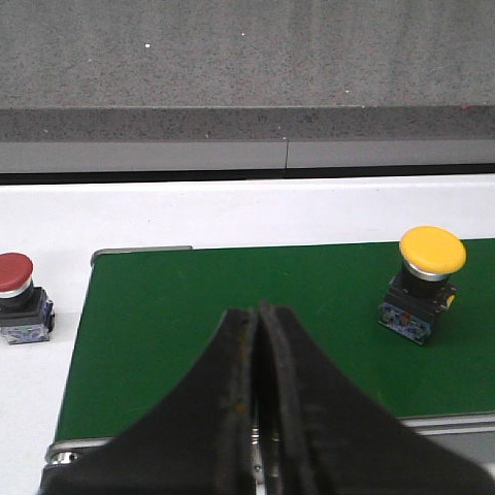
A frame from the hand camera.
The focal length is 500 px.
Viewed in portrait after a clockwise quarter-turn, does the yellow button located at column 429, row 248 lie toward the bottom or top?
bottom
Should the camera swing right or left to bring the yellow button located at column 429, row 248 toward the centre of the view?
right
